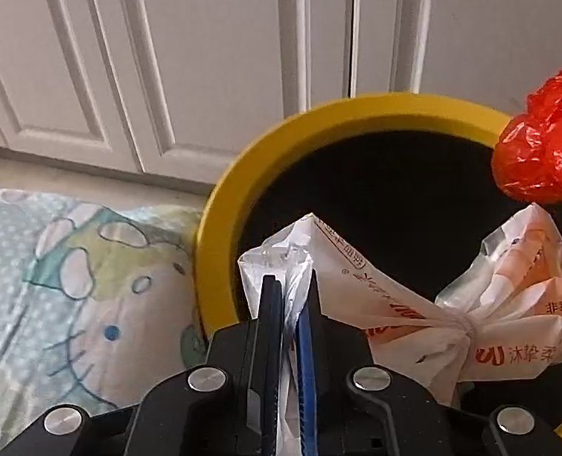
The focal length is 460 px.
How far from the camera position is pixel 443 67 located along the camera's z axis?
1.780 feet

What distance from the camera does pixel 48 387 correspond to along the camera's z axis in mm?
149

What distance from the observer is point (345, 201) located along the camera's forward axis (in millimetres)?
351

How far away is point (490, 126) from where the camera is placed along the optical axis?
1.006ft

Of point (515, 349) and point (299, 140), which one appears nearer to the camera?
point (515, 349)

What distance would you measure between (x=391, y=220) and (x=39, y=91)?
743 millimetres

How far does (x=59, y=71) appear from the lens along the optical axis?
730mm

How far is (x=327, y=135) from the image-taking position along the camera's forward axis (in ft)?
1.02

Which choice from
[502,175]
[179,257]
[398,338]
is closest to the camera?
[398,338]

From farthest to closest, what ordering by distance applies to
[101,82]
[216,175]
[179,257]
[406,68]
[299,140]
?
[216,175]
[101,82]
[406,68]
[299,140]
[179,257]

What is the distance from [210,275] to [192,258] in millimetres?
13

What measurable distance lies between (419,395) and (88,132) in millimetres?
889

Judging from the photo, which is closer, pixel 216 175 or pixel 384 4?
pixel 384 4

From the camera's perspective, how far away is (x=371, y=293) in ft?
0.44

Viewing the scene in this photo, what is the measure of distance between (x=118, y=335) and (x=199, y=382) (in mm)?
100

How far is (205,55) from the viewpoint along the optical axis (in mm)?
631

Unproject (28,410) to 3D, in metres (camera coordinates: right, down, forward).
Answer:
(-0.092, 0.070, 0.142)

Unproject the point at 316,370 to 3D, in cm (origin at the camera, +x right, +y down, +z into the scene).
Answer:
(0.7, 2.8, 8.7)

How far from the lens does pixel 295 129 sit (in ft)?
1.00

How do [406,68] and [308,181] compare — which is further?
[406,68]

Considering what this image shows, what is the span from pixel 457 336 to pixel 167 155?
757 mm

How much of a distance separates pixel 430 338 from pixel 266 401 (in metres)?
0.07

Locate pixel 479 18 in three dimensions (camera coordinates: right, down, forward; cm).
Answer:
(24.2, -24.8, 47.5)
